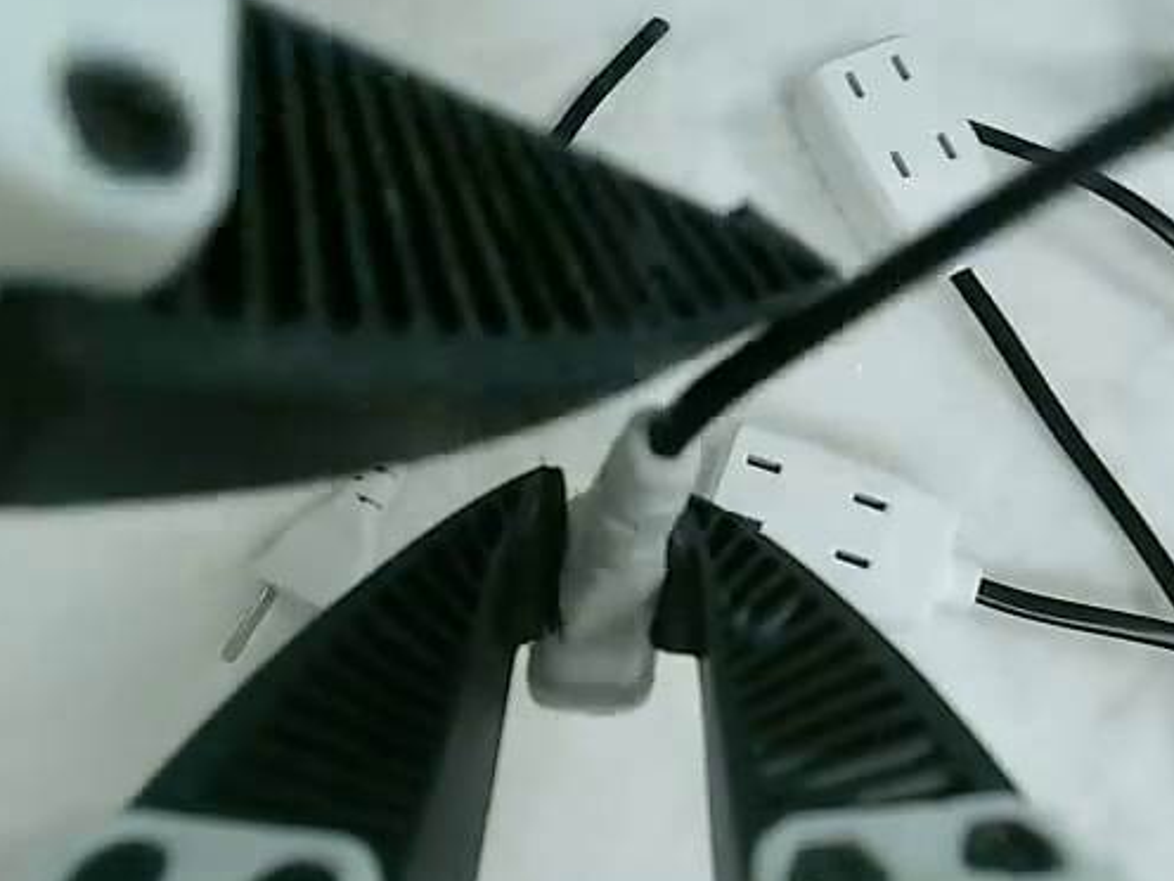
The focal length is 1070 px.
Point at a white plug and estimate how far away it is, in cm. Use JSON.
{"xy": [590, 650], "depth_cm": 12.6}
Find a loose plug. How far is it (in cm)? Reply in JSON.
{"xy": [306, 574], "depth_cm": 22.7}
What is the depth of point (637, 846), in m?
0.210
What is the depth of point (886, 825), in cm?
7.8
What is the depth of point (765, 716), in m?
0.093
